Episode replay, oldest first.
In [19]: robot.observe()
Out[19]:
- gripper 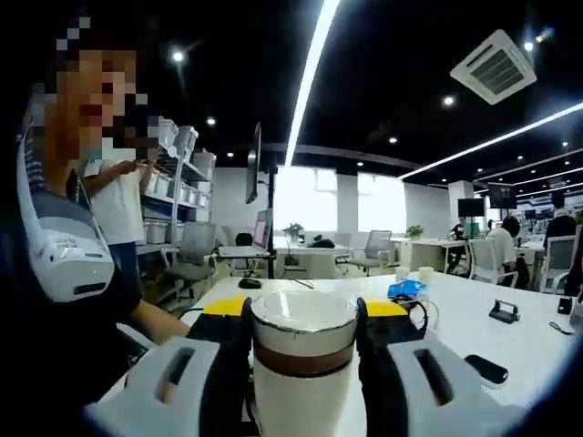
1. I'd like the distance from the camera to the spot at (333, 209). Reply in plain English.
The spot at (333, 209) lies at roughly 15.9 feet from the camera.
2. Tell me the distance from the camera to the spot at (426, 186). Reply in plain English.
Looking through the camera, the spot at (426, 186) is about 16.6 feet away.
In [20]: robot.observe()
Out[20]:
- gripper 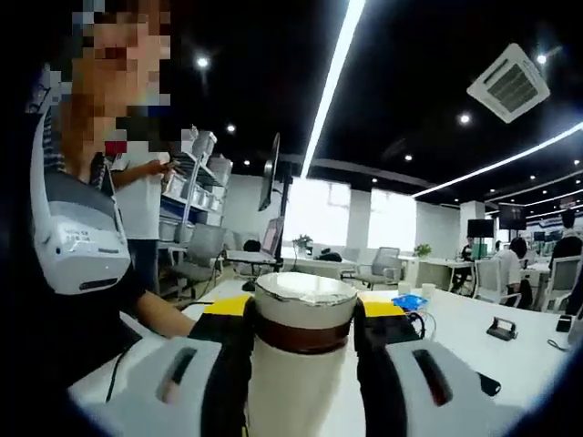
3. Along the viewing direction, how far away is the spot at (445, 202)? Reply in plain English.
Measured from the camera, the spot at (445, 202) is 15.8 feet away.
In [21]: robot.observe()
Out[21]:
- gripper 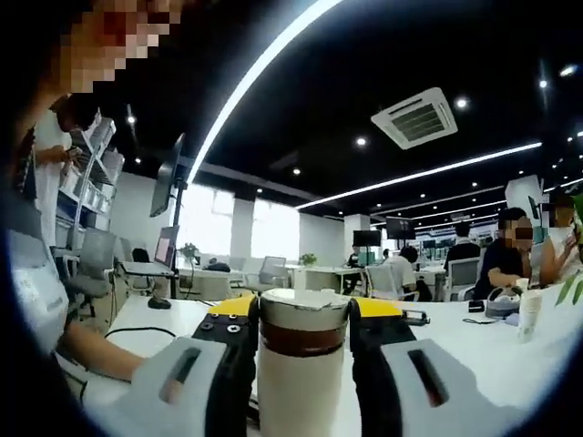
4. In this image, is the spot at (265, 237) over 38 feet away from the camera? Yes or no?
No.
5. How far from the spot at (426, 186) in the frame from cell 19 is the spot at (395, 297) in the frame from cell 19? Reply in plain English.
The spot at (395, 297) in the frame from cell 19 and the spot at (426, 186) in the frame from cell 19 sit about 19.4 feet from each other.
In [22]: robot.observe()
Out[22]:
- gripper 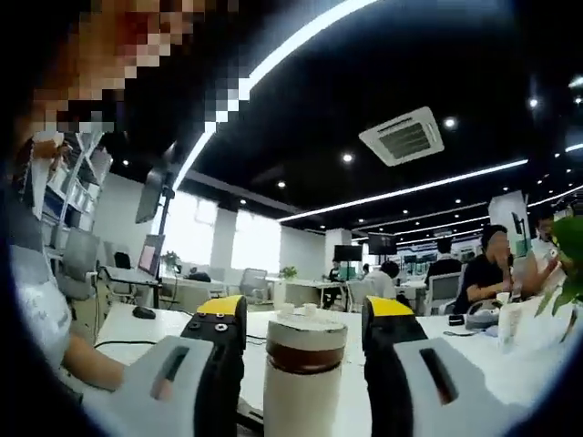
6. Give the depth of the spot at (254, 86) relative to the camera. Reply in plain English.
The distance from the camera to the spot at (254, 86) comes out to 6.3 feet.
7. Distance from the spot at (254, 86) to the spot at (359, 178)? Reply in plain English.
The real-world distance between the spot at (359, 178) and the spot at (254, 86) is approximately 8.9 feet.
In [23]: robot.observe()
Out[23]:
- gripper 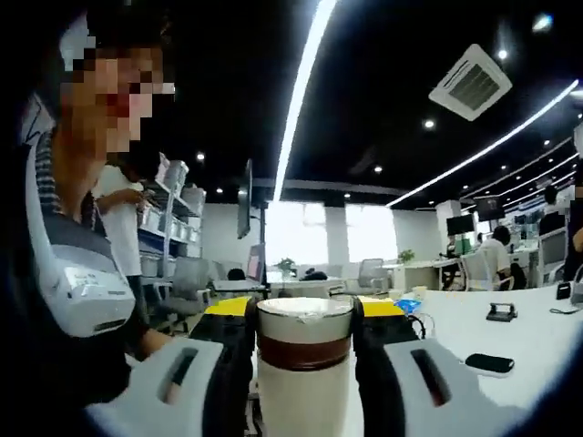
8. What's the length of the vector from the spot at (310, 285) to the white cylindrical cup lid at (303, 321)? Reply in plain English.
The 3D distance between the spot at (310, 285) and the white cylindrical cup lid at (303, 321) comes to 7.1 feet.
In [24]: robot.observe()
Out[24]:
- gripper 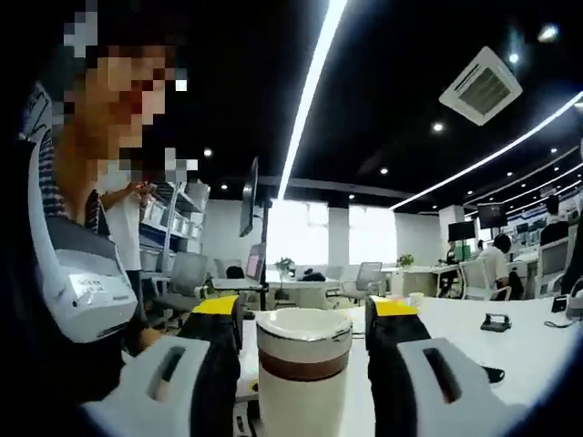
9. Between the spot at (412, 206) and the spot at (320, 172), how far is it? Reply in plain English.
A string stretched from the spot at (320, 172) to the spot at (412, 206) would measure 10.8 feet.
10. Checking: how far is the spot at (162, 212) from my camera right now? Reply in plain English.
The z-distance from the camera to the spot at (162, 212) is 6.0 feet.
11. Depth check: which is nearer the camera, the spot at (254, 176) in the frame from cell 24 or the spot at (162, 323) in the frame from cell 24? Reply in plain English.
Of the spot at (254, 176) in the frame from cell 24 and the spot at (162, 323) in the frame from cell 24, the shallower in depth is the spot at (254, 176) in the frame from cell 24.
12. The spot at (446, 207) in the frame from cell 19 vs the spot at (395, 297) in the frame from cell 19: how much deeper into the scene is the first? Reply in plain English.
Subtracting the depth of the spot at (395, 297) in the frame from cell 19 from that of the spot at (446, 207) in the frame from cell 19 gives 14.4 feet.
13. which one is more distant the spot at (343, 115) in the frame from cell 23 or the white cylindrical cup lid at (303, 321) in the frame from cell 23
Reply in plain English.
Depth comparison of the spot at (343, 115) in the frame from cell 23 and the white cylindrical cup lid at (303, 321) in the frame from cell 23: the farther is the spot at (343, 115) in the frame from cell 23.
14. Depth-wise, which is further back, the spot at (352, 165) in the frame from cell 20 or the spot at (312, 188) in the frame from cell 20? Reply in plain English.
Of the two, the spot at (352, 165) in the frame from cell 20 and the spot at (312, 188) in the frame from cell 20, the farther is the spot at (312, 188) in the frame from cell 20.
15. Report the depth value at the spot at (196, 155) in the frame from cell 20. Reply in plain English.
Seen from the camera, the spot at (196, 155) in the frame from cell 20 lies at a depth of 7.0 feet.
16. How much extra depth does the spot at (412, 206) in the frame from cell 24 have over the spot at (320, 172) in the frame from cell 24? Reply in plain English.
Behind the spot at (320, 172) in the frame from cell 24, at a greater camera distance, sits the spot at (412, 206) in the frame from cell 24, by 3.7 feet.
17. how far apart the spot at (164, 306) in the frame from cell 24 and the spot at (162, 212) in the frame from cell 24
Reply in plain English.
The spot at (162, 212) in the frame from cell 24 lies at a distance from the spot at (164, 306) in the frame from cell 24 of about 3.5 feet.
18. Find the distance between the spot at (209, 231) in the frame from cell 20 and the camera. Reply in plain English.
The spot at (209, 231) in the frame from cell 20 is at a depth of 6.6 feet.
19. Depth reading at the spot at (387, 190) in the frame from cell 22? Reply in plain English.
The camera sees the spot at (387, 190) in the frame from cell 22 at a depth of 13.5 feet.
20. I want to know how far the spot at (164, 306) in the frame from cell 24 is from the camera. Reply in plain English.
Measured from the camera, the spot at (164, 306) in the frame from cell 24 is 4.4 feet away.
